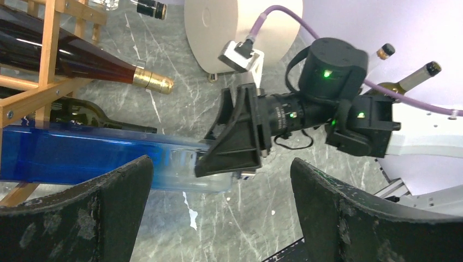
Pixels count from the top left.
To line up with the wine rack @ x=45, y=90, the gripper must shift left.
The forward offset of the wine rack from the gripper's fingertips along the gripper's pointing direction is 0.121 m.
